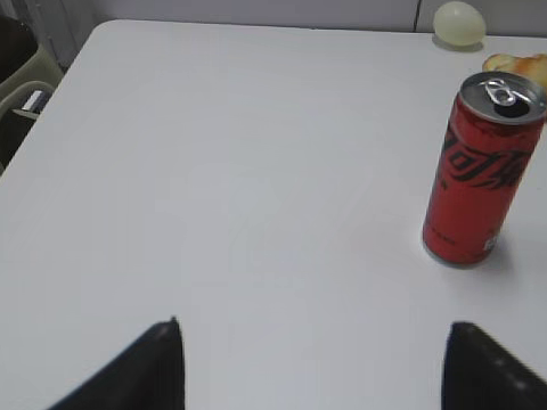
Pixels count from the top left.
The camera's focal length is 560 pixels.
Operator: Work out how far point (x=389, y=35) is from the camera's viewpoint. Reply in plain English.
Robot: 685 millimetres.
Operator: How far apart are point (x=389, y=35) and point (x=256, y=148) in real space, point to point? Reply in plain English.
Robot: ~265 millimetres
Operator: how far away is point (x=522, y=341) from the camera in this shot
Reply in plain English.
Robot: The camera is 383 millimetres from point (x=522, y=341).
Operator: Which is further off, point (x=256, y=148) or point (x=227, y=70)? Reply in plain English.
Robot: Point (x=227, y=70) is the more distant one.
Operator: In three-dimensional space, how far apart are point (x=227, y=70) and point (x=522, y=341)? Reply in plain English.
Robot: Close to 417 millimetres.
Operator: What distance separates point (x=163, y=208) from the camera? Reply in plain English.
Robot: I'd say 481 millimetres.
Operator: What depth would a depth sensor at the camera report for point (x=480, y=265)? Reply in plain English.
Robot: About 431 millimetres from the camera.
